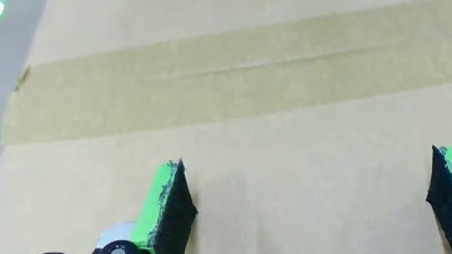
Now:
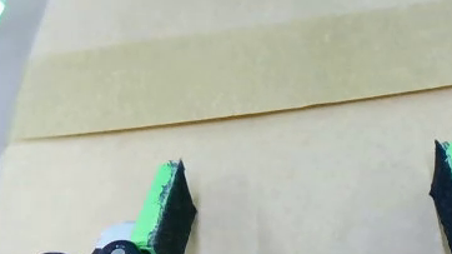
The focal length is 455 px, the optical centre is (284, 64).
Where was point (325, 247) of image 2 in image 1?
[321, 247]
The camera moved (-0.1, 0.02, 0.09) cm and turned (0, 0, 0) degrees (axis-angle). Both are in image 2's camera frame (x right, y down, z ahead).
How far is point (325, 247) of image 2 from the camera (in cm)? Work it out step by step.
In image 1: (321, 247)
Lens distortion: too large to triangulate
Depth by eye ≈ 14.0 cm
